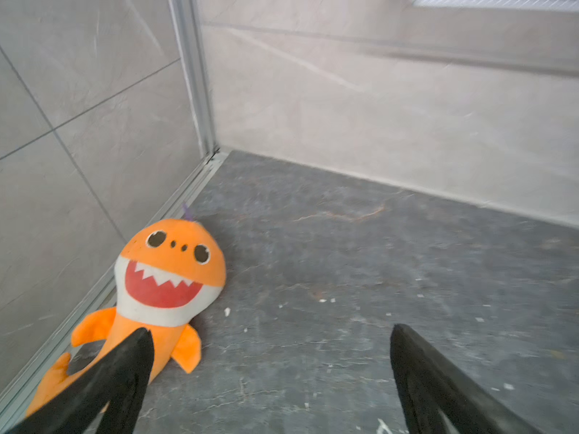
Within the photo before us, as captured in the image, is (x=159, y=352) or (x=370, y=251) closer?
(x=159, y=352)

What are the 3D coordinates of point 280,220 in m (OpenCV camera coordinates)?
(-0.017, 0.005, 0.430)

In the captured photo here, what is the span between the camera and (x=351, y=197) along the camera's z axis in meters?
0.478

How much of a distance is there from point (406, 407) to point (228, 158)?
0.519 metres

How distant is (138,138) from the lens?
394 mm

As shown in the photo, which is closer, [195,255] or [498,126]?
[195,255]

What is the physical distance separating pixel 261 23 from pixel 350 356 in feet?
1.619

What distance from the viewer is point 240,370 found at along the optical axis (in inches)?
11.15

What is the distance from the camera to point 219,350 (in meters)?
0.293

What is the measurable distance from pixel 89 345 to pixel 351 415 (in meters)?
0.279

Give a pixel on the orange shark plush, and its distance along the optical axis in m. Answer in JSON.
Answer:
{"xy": [170, 274], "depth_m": 0.255}

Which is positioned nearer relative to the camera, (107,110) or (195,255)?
(195,255)

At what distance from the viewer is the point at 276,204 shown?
455 mm

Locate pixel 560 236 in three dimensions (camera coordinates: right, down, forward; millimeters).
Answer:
(458, 31, 449)

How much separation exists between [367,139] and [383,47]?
0.147m

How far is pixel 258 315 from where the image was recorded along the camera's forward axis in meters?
0.324

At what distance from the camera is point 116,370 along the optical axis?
0.072 meters

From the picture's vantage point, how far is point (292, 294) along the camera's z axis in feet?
1.132
